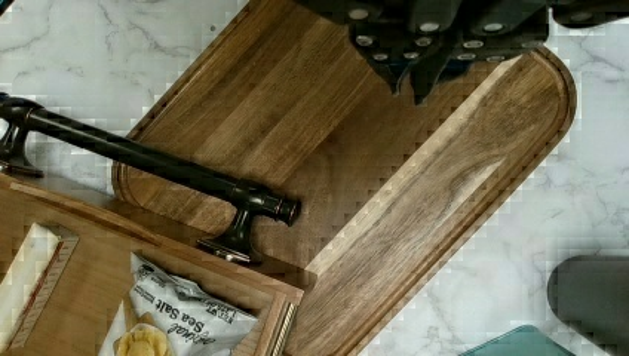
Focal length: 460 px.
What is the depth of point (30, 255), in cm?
41.6
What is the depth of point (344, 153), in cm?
43.7
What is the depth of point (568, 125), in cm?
41.9
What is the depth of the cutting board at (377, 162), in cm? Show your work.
Real size ≈ 31.1 cm
Opposite edges: (232, 24), (462, 243)
Apparent size = √((462 - 232)² + (243 - 24)²) = 318 px
Distance = focal length × real size / apparent size = 460 × 31.1 / 318 = 45.0 cm
